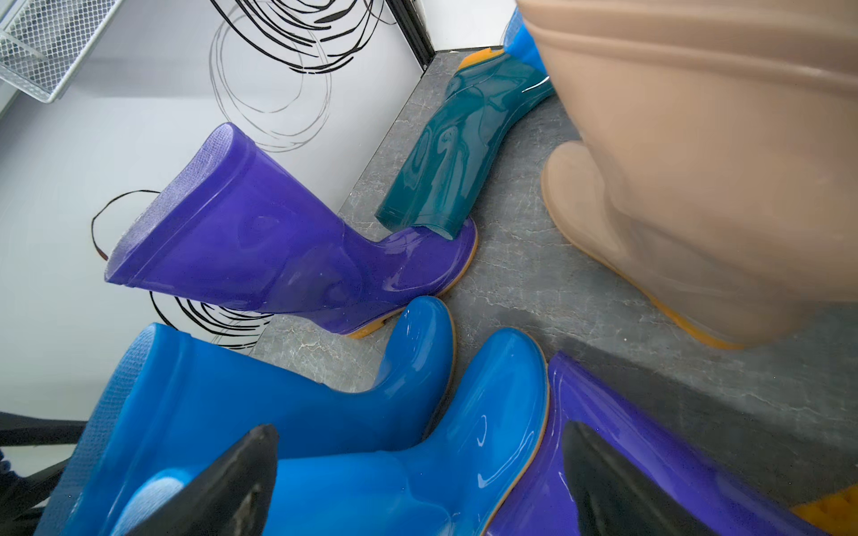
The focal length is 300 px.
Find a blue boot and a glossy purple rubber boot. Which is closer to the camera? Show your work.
Blue boot: pixel (186, 397), depth ≈ 15.3 cm
Glossy purple rubber boot: pixel (237, 240), depth ≈ 24.8 cm
Depths: 15.3 < 24.8
Closer: blue boot
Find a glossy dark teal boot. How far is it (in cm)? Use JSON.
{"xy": [496, 88], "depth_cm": 38.8}
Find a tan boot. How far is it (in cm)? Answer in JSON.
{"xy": [704, 194], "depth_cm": 12.5}
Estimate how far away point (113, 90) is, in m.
0.379
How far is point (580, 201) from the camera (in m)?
0.299
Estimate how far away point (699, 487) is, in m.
0.172
